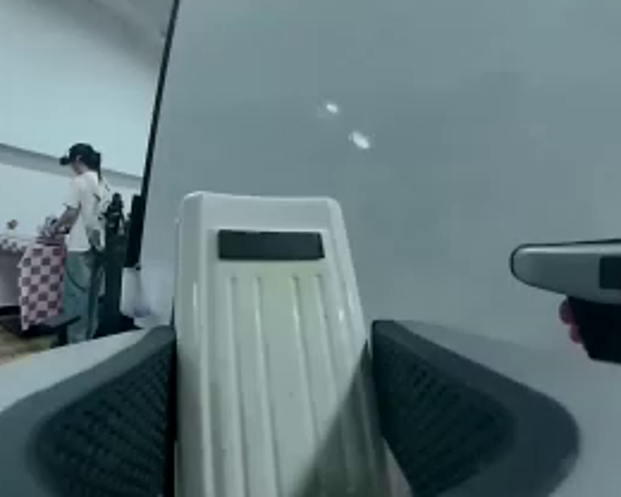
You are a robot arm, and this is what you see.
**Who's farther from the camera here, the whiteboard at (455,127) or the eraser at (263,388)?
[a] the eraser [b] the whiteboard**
b

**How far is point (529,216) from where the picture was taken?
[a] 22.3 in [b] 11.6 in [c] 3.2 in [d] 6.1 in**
a

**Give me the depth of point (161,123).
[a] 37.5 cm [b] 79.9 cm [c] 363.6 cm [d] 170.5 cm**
b

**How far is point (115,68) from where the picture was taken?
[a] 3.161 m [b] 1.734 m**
a

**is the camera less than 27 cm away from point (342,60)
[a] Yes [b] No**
b

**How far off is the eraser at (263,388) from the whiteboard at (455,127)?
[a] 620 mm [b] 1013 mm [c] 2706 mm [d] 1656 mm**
a

